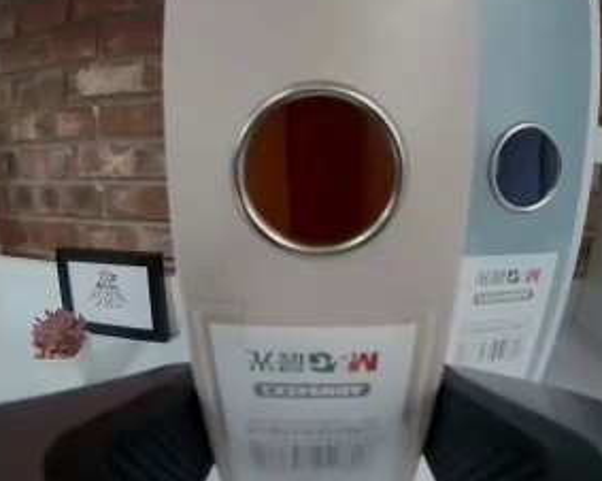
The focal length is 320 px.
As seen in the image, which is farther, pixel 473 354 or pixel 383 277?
pixel 473 354

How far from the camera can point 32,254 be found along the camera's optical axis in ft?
1.60

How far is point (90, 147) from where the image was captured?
422mm

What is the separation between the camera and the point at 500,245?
9.7 cm

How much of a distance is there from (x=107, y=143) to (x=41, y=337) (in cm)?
27.7

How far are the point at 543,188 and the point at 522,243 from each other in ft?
0.07

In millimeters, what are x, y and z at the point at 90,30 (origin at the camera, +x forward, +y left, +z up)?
(367, 313, 295)

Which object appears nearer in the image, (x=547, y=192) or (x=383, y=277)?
(x=383, y=277)

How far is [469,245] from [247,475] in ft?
0.32

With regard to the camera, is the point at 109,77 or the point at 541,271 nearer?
the point at 541,271

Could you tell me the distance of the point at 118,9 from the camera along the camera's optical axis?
0.36 m

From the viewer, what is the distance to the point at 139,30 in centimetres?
36.5

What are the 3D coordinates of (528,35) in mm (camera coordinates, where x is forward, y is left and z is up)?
(75, -72, 64)

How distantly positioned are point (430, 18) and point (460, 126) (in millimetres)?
20

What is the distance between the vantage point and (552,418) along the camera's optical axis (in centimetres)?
4.8

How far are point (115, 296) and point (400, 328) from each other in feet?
1.35

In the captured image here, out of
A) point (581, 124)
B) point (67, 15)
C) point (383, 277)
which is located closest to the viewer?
point (383, 277)

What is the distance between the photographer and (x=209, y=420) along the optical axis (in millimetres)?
76

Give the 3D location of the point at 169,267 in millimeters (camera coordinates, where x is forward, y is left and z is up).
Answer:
(463, 195, -41)

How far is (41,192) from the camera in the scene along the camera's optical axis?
0.45 metres

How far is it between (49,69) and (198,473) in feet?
1.88

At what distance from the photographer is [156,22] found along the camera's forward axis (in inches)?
14.20

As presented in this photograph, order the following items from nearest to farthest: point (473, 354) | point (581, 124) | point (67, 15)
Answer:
point (581, 124) < point (473, 354) < point (67, 15)
